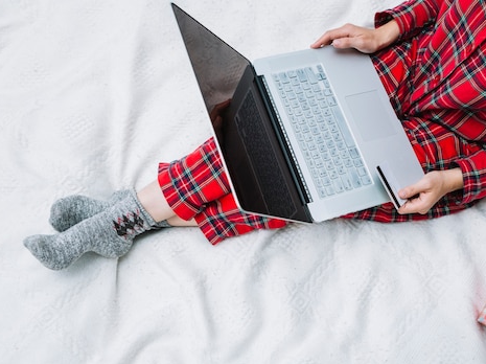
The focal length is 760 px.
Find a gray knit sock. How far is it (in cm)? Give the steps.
Position in the image: (94, 234)
Opposite edges: (35, 256), (148, 214)
Apparent size = √((148 − 35)² + (256 − 214)²) = 121 px
Actual size ≈ 25.4 cm
Depth = focal length × actual size ÷ apparent size = 760 × 25.4 ÷ 121 = 159.5 cm
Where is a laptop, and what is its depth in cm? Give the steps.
Position in the image: (301, 129)
Opposite edges: (171, 3), (403, 200)
Apparent size = √((403 − 171)² + (200 − 3)²) = 304 px
Actual size ≈ 61.3 cm
Depth = focal length × actual size ÷ apparent size = 760 × 61.3 ÷ 304 = 153.2 cm
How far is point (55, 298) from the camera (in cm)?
158.8
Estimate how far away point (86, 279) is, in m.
1.619
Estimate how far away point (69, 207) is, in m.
1.632
